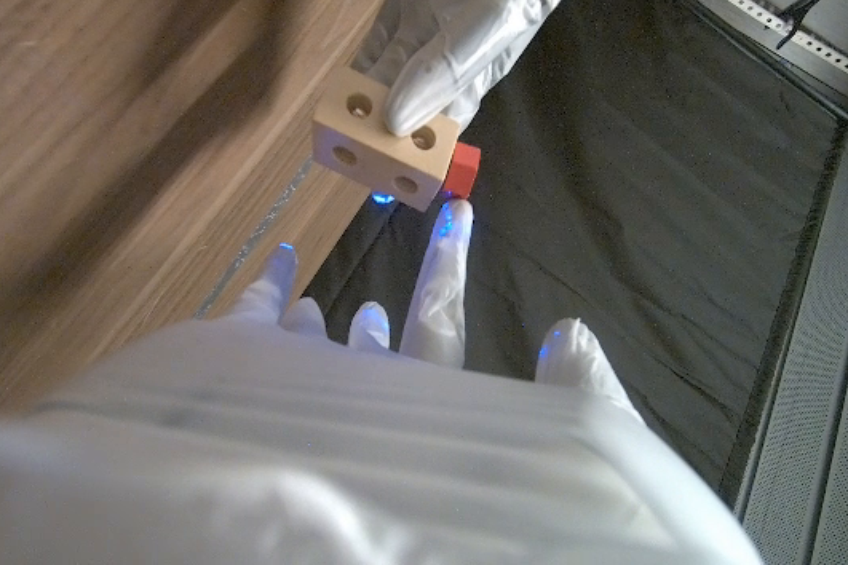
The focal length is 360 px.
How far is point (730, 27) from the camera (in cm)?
84.2
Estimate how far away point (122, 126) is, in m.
0.176
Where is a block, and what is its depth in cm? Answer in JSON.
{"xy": [417, 168], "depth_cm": 14.2}
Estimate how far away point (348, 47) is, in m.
0.328
